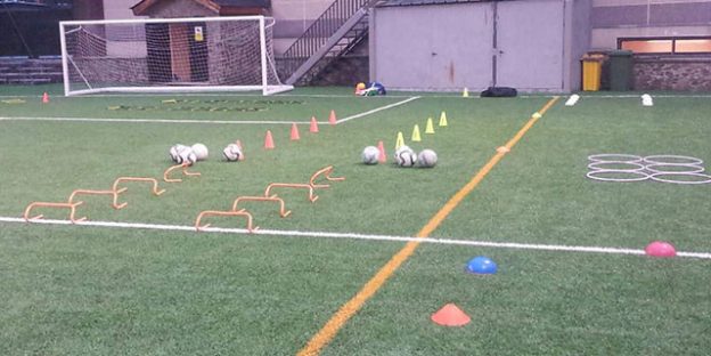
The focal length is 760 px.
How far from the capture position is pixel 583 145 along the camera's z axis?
1151 cm

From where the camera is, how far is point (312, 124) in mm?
14016

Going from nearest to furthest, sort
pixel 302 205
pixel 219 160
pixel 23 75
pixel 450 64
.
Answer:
1. pixel 302 205
2. pixel 219 160
3. pixel 450 64
4. pixel 23 75

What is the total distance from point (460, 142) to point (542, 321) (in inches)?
308

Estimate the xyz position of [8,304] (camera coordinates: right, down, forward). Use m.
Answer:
(-2.25, 0.82, 4.94)

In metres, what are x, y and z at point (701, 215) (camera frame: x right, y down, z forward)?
(3.14, 0.34, 6.93)

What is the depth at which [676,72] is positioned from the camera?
2280 cm

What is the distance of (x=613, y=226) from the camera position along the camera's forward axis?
21.6ft

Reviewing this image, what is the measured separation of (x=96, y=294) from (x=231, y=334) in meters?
1.28

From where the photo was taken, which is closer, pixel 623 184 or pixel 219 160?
pixel 623 184

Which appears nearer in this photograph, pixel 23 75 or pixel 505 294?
pixel 505 294

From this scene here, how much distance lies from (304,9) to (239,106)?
947 cm

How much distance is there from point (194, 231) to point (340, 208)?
150 centimetres

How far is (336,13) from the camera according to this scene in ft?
90.2

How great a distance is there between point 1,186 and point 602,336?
747 centimetres

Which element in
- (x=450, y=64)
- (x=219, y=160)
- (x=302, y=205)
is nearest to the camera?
(x=302, y=205)

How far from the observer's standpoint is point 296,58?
1097 inches

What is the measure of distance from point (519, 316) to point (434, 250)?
4.97 ft

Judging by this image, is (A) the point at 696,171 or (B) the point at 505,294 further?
(A) the point at 696,171

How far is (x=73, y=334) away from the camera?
438cm

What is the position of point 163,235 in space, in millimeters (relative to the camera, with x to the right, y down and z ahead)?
(-1669, 500, 6629)

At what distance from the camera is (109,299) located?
4988mm

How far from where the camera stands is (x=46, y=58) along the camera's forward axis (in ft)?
107
